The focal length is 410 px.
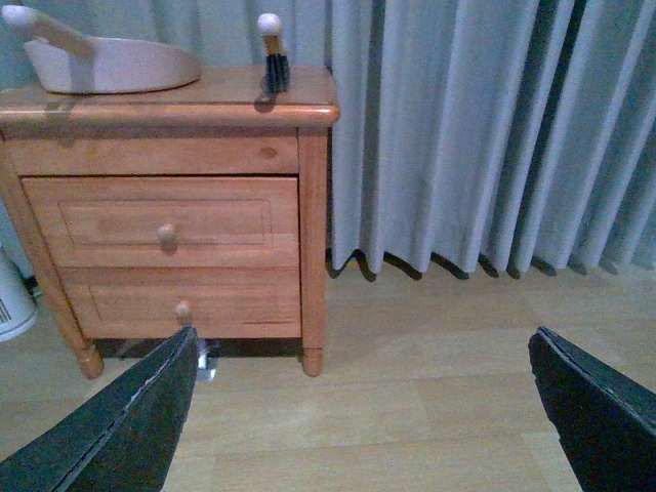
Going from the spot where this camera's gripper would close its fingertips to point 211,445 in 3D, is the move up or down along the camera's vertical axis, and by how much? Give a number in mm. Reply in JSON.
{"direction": "down", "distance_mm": 298}

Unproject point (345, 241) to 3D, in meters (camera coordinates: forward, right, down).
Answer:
(0.967, 0.042, -0.022)

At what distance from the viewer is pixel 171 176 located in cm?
57.6

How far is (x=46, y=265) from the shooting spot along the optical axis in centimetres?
62.6

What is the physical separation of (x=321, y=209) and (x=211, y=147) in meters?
0.18

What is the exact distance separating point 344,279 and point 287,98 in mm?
626

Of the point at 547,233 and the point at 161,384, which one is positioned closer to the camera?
the point at 161,384

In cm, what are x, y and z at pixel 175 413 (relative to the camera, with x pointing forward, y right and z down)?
(8.9, -3.3, 3.6)

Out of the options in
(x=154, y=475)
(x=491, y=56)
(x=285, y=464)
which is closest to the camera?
(x=154, y=475)

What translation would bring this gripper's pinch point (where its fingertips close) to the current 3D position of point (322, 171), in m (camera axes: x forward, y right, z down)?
(0.475, -0.016, -0.134)

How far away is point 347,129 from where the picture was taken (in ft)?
2.79

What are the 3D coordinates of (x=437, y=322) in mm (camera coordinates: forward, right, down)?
(966, 258, 170)

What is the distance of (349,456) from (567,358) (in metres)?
0.65

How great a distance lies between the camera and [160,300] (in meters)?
0.68

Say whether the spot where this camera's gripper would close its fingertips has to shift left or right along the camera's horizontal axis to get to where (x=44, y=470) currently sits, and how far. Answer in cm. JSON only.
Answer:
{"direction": "left", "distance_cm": 5.0}

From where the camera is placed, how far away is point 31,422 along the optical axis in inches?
28.28

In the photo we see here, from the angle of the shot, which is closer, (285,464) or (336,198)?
(285,464)

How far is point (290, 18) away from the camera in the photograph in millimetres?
756

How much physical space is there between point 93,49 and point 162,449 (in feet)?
2.04

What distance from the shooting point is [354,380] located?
0.80 m

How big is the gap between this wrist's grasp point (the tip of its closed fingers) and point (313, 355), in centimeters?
67.2

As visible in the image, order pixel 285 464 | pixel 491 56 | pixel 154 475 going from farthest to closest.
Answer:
pixel 491 56
pixel 285 464
pixel 154 475

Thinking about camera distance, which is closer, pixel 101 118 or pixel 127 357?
pixel 101 118

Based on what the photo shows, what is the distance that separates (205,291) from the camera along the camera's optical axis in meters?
0.67

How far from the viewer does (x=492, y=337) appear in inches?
36.51

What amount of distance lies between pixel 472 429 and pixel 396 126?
0.60 m

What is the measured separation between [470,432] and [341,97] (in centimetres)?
67.1
